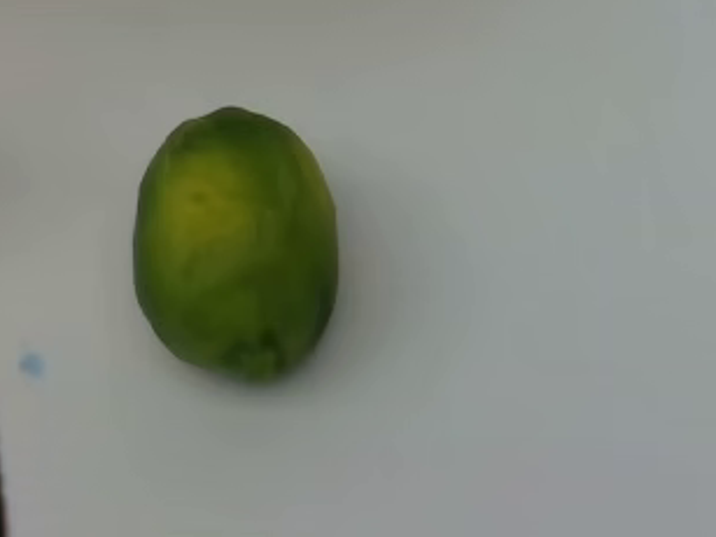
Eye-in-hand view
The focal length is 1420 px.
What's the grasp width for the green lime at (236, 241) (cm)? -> Around 5.6 cm, I'd say.
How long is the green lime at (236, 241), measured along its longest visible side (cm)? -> My estimate is 7.9 cm.
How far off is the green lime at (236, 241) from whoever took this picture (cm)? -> About 38.4 cm.
